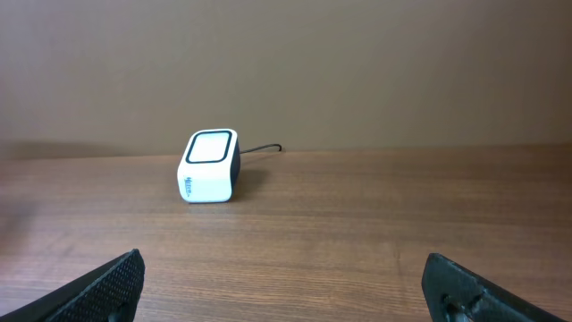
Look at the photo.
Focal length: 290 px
Query: Roughly how much farther back than pixel [414, 90] is pixel [30, 87] (centimeters)?
Result: 11.8 cm.
Query: How far apart, point to point, are pixel [450, 47] and pixel [414, 90] (centimeters)?
Result: 9.2 cm.
Query: Depth order question: does pixel [452, 156] come after pixel [77, 299] going away from the camera?
Result: Yep.
Query: i need the depth for pixel [533, 72]
In centimeters, please.
Result: 51.2 cm.
Query: How far is pixel [450, 47] from me, looking through this camera (centimeters)?
Result: 51.3 cm.
